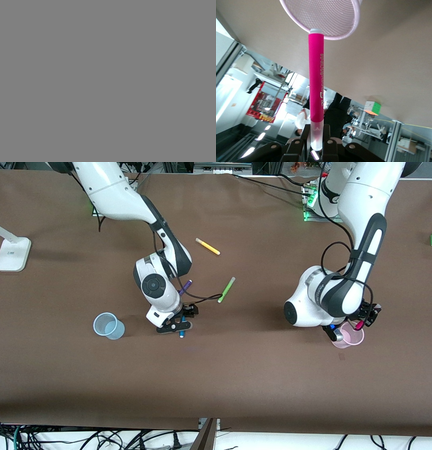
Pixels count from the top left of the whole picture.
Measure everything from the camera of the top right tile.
If I'm looking through this camera, how far away is the pink marker at (316, 77)? Use inches. Roughly is fine. Answer in a sentence.
From the viewpoint of this photo, the pink marker at (316, 77) is 5 inches away.

Which would the camera see as farther away: the point at (378, 37) or the pink cup at (344, 29)? Answer in a sentence.
For the point at (378, 37) versus the pink cup at (344, 29), the deeper object is the point at (378, 37).

camera to the point at (336, 66) distance pls
Use inches. Roughly is fine. Answer in a sentence.
Measured from the camera, the point at (336, 66) is 19 inches away.

How far away from the viewer does the point at (375, 31) sit? Use inches. Roughly is fine. Answer in a sentence.
The z-distance from the camera to the point at (375, 31) is 10 inches.

Let me know the depth of the point at (284, 45). Use inches. Roughly is fine. Answer in a sentence.
The range from the camera to the point at (284, 45) is 19 inches.

I need to know which of the point at (397, 19) and the point at (377, 28) is farther from the camera. Answer in a sentence.
Of the pair the point at (397, 19) and the point at (377, 28), the one farther out is the point at (377, 28).

Along the viewing direction, how far away is the point at (371, 17)? Use inches. Roughly is fine. Answer in a sentence.
From the viewpoint of this photo, the point at (371, 17) is 9 inches away.

